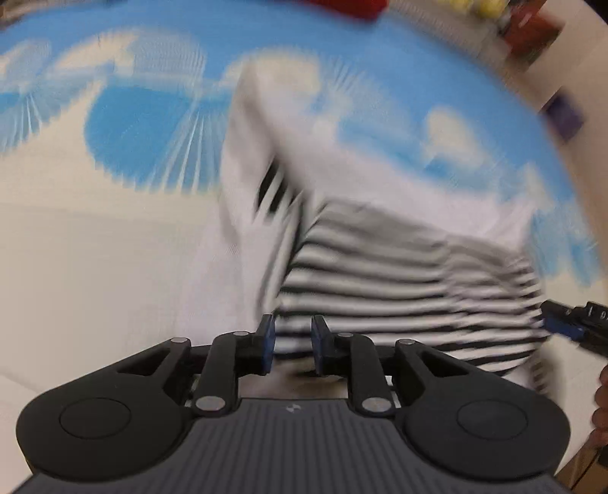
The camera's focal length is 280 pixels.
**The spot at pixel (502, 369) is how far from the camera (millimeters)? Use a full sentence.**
The spot at pixel (502, 369) is at a depth of 196 millimeters.

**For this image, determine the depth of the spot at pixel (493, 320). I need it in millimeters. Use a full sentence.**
The z-distance from the camera to the spot at pixel (493, 320) is 210 millimeters.

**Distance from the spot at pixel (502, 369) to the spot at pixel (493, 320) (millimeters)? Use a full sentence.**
The distance of the spot at pixel (493, 320) from the spot at pixel (502, 369) is about 50 millimeters.

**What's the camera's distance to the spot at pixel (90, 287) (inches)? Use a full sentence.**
The camera sees the spot at pixel (90, 287) at a depth of 6.1 inches.

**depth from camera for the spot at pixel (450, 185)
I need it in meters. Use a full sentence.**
Along the camera's viewing axis, the spot at pixel (450, 185) is 0.298 meters out.

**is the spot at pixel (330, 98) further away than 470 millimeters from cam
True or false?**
false

